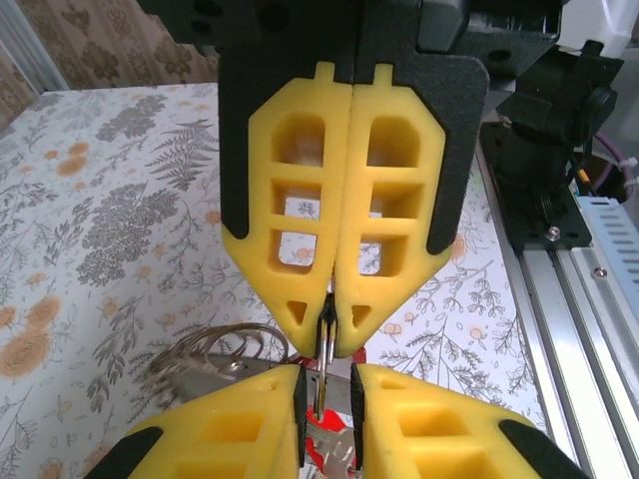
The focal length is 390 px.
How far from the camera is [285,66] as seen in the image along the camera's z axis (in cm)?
7.5

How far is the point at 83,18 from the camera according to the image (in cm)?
64.1

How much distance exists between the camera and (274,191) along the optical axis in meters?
0.084

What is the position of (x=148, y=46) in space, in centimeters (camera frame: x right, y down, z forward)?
(-30.2, -33.5, 66.7)

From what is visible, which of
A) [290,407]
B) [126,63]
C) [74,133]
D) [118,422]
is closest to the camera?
[290,407]

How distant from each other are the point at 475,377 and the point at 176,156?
0.442 metres

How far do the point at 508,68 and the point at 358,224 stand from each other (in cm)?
6.7

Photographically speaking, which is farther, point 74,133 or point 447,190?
point 74,133

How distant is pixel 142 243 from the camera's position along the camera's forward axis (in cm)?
41.9

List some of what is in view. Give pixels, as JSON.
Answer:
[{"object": "keyring", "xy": [321, 371]}]

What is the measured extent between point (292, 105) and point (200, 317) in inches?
12.22

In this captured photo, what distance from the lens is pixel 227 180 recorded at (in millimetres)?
81

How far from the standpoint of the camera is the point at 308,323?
9.1cm

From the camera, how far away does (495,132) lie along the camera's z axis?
1.547 feet

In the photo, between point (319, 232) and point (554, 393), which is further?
point (554, 393)

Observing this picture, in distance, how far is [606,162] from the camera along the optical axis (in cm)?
42.8

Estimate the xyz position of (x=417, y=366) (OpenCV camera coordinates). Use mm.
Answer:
(74, 99, 303)

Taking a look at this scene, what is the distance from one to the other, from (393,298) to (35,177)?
599mm
